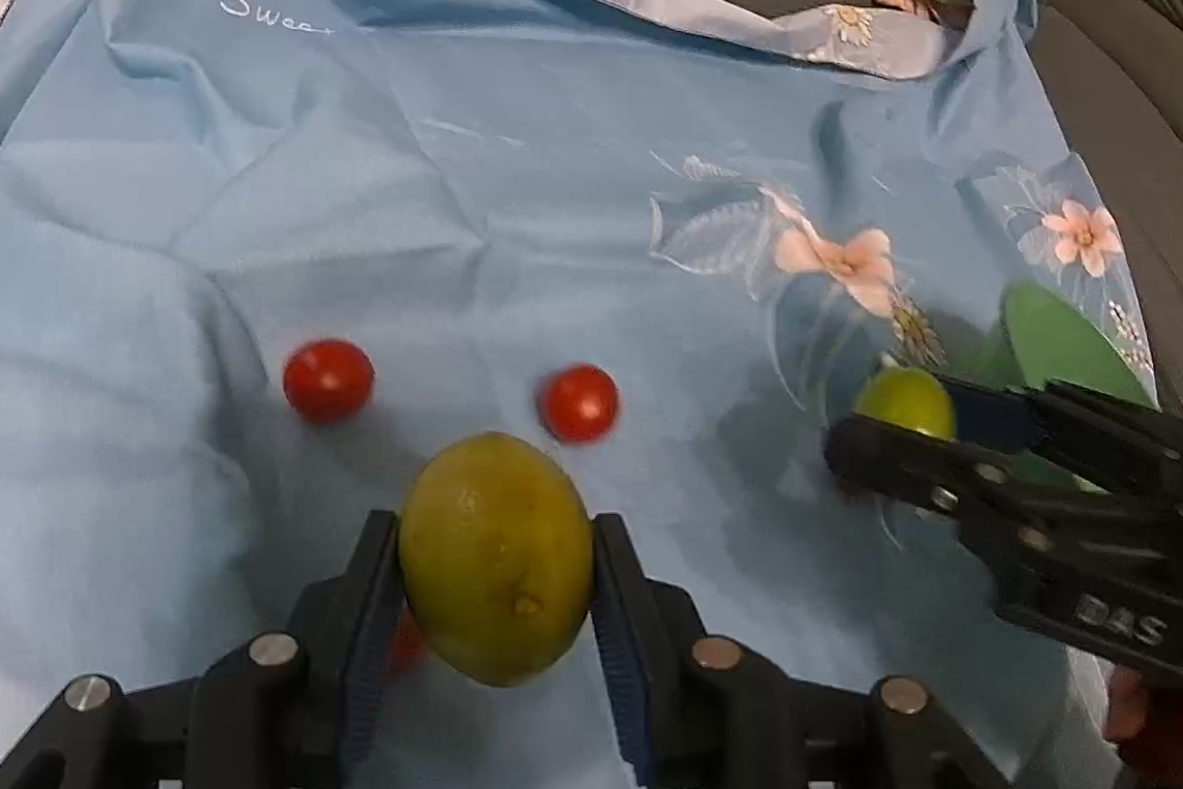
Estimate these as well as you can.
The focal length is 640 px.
In reality, the green fruit at <492, 534> is 3.4 cm wide.
The physical width of the red tomato at <325, 380> comes out to 3.0 cm.
